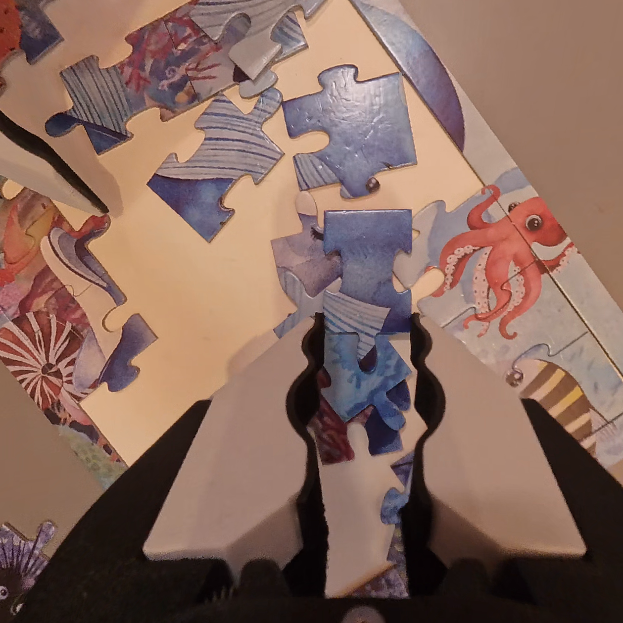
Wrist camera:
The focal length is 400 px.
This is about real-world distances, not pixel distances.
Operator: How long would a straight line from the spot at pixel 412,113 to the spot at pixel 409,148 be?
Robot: My estimate is 0.013 m.
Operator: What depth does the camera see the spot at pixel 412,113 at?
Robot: About 0.156 m.
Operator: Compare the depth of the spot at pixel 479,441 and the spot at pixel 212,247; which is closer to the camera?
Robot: The spot at pixel 479,441 is nearer.
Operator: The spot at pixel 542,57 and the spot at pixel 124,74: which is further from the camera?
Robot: Probably the spot at pixel 124,74.
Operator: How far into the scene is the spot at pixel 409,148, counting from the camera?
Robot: Close to 0.156 m.
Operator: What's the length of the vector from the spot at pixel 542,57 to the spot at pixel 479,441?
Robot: That's roughly 0.148 m.
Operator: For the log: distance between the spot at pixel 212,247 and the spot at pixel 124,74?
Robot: My estimate is 0.075 m.
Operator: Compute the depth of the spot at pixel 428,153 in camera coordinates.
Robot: I'd say 0.155 m.
